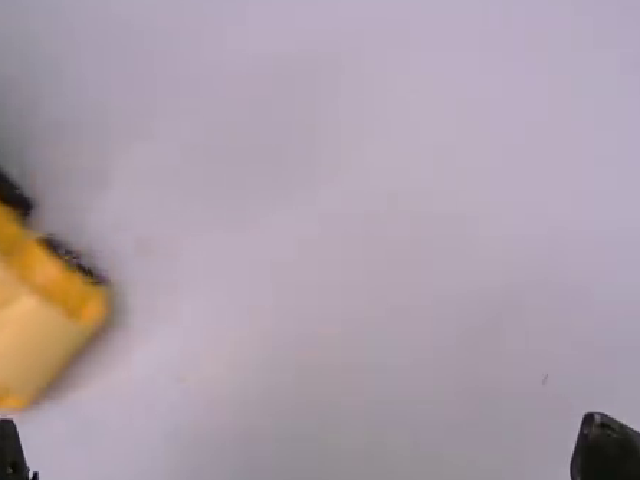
Input: please estimate depth for the car at (0, 324)
Measure in m. Answer in a sentence.
Output: It's roughly 0.18 m from the lens.
Input: please estimate depth for point (216, 79)
Measure in m. Answer in a sentence.
Output: It's roughly 0.25 m from the lens.
Input: please estimate depth for point (62, 322)
Measure in m. Answer in a sentence.
Output: It's roughly 0.19 m from the lens.
